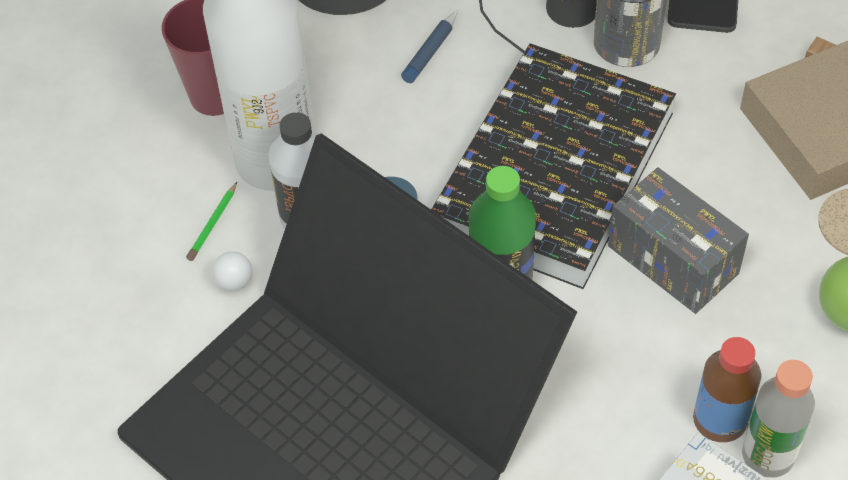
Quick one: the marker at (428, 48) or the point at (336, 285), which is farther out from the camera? The marker at (428, 48)
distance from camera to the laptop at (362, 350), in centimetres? 150 cm
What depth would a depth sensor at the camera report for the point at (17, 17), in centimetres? 179 cm
